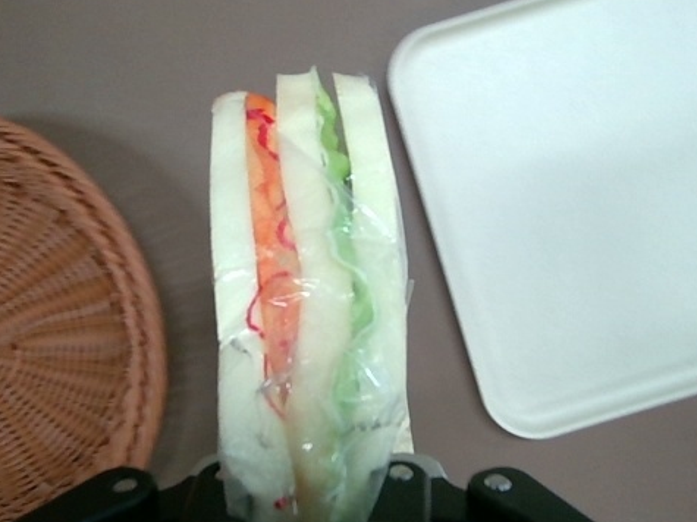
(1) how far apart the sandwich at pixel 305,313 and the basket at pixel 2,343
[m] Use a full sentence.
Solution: The Euclidean distance from the sandwich at pixel 305,313 to the basket at pixel 2,343 measures 0.309 m.
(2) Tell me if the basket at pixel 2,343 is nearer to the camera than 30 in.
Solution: Yes.
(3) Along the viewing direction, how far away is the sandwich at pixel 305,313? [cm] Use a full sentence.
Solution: The range from the camera to the sandwich at pixel 305,313 is 13.5 cm.
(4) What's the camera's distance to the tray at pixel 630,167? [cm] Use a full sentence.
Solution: The distance between the lens and the tray at pixel 630,167 is 35.0 cm.
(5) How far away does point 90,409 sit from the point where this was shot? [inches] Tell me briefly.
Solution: The range from the camera to point 90,409 is 14.2 in.
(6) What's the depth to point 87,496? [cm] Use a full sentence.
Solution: In this image, the depth of point 87,496 is roughly 10.9 cm.
